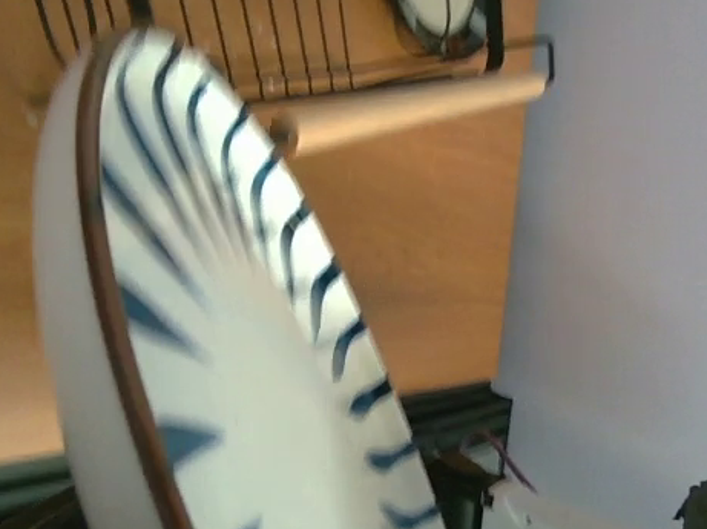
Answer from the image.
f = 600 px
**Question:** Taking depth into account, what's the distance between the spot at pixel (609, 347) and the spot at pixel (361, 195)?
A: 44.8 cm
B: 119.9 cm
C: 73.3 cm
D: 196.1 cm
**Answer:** A: 44.8 cm

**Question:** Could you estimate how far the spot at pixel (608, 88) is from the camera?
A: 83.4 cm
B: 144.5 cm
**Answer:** A: 83.4 cm

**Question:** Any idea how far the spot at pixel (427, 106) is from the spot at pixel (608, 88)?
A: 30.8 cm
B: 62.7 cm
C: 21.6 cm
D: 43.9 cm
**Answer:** B: 62.7 cm

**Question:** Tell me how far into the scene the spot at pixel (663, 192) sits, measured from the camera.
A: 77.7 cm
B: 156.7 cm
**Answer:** A: 77.7 cm

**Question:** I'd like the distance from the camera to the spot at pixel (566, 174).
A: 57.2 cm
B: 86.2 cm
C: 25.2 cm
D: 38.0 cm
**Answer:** B: 86.2 cm

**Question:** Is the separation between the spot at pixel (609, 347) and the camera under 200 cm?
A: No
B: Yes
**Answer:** B: Yes

